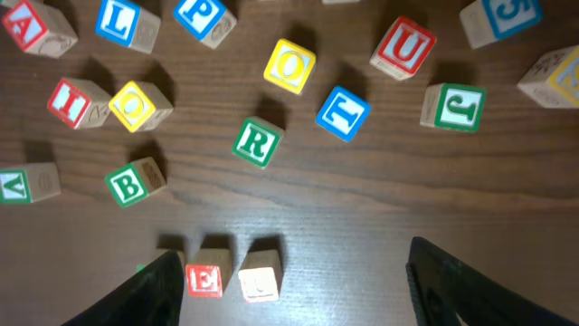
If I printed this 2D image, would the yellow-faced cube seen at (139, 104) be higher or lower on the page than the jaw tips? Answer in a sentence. The yellow-faced cube seen at (139, 104) is higher in the 2D image.
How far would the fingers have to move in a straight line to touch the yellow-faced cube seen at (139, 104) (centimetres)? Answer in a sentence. Measured at the fingertips, my distance to the yellow-faced cube seen at (139, 104) is 19.0 cm.
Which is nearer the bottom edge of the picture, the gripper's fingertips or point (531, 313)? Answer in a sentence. Point (531, 313) is nearer the bottom of the picture than the gripper's fingertips.
